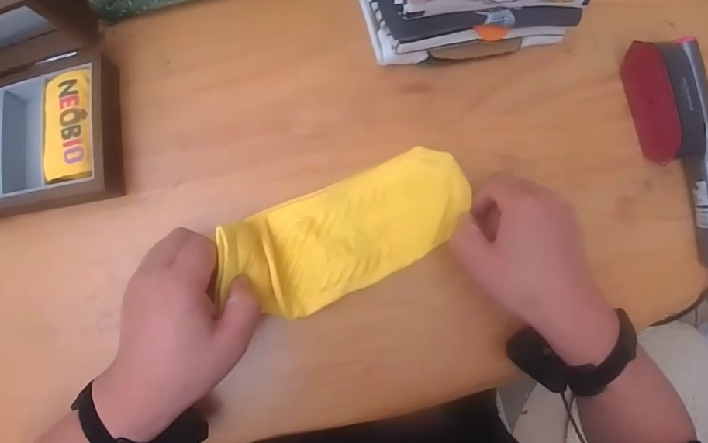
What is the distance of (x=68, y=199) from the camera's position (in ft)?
1.10

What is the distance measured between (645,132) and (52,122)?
0.56m

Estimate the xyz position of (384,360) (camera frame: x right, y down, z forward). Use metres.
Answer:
(0.025, 0.116, 0.382)

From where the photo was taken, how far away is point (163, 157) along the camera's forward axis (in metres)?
0.38

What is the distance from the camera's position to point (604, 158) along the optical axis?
41.9cm

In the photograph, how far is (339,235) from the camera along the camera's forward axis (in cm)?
38.0

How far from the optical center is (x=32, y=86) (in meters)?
0.34

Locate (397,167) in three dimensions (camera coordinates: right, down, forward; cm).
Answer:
(3.5, -4.3, 38.1)

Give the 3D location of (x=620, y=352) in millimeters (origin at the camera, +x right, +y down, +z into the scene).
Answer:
(198, 103, 308)

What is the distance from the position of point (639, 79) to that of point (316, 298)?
37.6cm

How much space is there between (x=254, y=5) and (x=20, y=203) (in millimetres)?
276

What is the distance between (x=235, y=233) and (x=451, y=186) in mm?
172

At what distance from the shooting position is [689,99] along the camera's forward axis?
0.36 metres

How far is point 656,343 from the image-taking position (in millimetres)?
1119

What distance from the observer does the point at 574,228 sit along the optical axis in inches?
12.79

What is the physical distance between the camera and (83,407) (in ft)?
0.93
